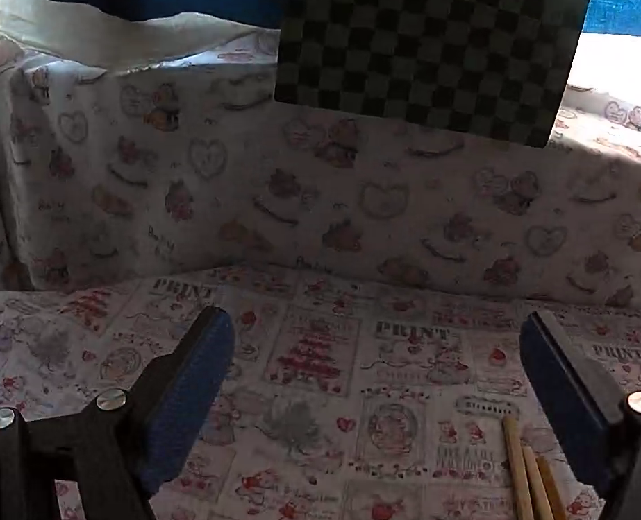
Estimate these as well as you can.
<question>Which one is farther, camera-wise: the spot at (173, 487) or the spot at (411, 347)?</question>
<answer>spot at (411, 347)</answer>
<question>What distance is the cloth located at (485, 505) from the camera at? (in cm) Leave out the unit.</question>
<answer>18.9</answer>
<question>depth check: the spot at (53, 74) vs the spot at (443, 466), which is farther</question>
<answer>spot at (53, 74)</answer>
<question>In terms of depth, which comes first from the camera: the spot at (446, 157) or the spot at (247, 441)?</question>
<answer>spot at (247, 441)</answer>
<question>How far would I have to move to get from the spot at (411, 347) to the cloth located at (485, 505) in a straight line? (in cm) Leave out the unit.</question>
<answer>12.2</answer>
